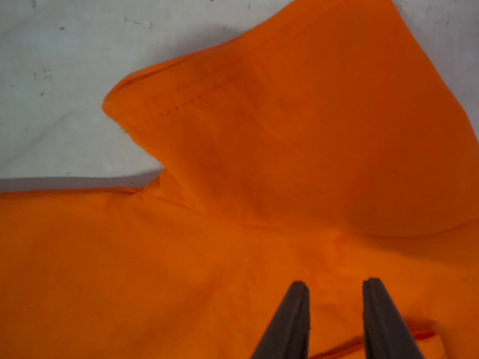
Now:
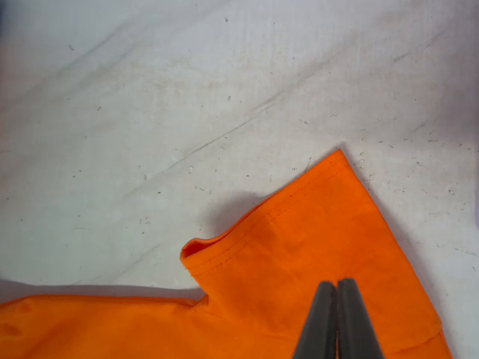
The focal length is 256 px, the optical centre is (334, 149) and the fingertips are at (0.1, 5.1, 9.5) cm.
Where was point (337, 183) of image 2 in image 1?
[359, 10]
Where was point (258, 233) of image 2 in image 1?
[236, 77]
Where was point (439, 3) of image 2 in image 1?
out of view
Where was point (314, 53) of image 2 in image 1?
out of view
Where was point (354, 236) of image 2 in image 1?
[383, 89]
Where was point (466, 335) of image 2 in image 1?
out of view
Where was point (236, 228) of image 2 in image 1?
[200, 56]
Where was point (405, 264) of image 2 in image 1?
[458, 123]
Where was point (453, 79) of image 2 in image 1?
out of view
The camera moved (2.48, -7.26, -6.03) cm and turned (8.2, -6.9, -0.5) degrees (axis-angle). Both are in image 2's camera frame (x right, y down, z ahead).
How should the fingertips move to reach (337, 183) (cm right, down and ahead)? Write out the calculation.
In image 1: (359, 10)
Lens distortion: small
Corrected for the turn = (359, 10) rotated by (-8.2, 6.9, 0.5) degrees = (389, 53)
Disparity in y = 53 - 183 = -130 px
Pixels from centre = 53 - 149 = -96 px
Depth = (focal length * move down - pixels from centre * move ahead) / disparity = (256 * (-7.26) - (-96) * (-6.03)) / (-130) = (-1858.56 - 578.88) / (-130) = -2437.44 / (-130) = 18.7 cm
Right of the camera = (x - centre x) * depth / focal length = (337 - 334) * 18.7 / 256 = 0.2 cm
Down from the camera = (y - centre y) * depth / focal length = (183 - 149) * 18.7 / 256 = 2.5 cm
Offset = (right, down, depth) - fingertips = (0.2, 2.5, 18.7) - (0.1, 5.1, 9.5) = (0.1, -2.6, 9.2) cm
Between the fingers? no
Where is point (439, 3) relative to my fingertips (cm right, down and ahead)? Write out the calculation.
In image 1: out of view, so can't triangulate
Estimated depth ~ 20.3 cm
Right of the camera ~ 8.3 cm
Down from the camera ~ -10.8 cm
Offset = (right, down, depth) - fingertips = (8.3, -10.8, 20.3) - (0.1, 5.1, 9.5) = (8.2, -15.9, 10.8) cm
Between the fingers? no
